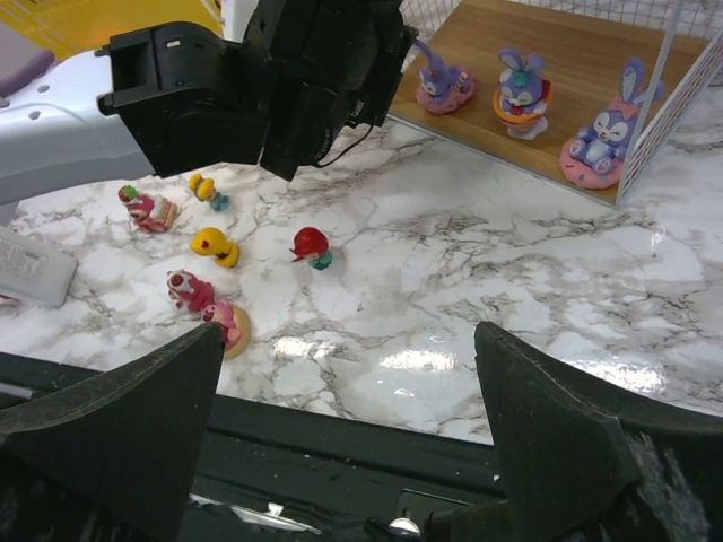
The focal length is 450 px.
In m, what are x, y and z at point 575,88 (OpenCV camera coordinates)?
(0.214, -0.188, 0.445)

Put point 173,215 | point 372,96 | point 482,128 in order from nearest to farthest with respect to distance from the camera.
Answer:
1. point 372,96
2. point 482,128
3. point 173,215

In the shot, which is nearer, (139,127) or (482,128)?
(139,127)

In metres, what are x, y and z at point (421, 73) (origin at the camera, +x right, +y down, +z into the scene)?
(0.059, -0.207, 0.457)

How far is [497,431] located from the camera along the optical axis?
0.402 ft

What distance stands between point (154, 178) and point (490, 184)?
49.2 centimetres

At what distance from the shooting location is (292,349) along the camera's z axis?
46.6 cm

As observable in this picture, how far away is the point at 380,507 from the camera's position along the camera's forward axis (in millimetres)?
378

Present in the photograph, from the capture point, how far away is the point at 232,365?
485 millimetres

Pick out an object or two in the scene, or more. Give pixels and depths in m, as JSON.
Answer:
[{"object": "pink bear", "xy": [190, 290], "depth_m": 0.491}, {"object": "yellow duck", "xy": [215, 245], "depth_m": 0.500}]

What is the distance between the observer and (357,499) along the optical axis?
1.270 feet

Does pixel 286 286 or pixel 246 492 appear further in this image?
pixel 286 286

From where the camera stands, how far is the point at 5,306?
0.676 m

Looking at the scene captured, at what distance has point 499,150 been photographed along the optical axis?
0.452m

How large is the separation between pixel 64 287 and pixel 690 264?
2.443 feet

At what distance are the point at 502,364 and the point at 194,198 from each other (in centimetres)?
57.6

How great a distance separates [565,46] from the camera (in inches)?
18.49

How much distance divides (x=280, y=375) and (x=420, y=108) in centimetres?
33.5
